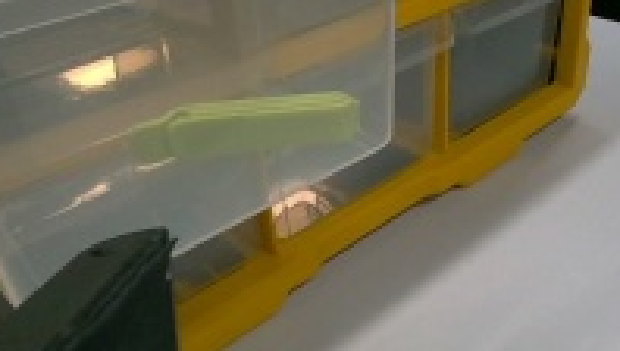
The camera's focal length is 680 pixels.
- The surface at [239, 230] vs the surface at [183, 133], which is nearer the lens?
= surface at [183, 133]
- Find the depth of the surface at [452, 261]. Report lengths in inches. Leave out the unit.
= 13.4
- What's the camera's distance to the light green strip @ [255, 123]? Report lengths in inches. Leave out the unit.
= 6.7
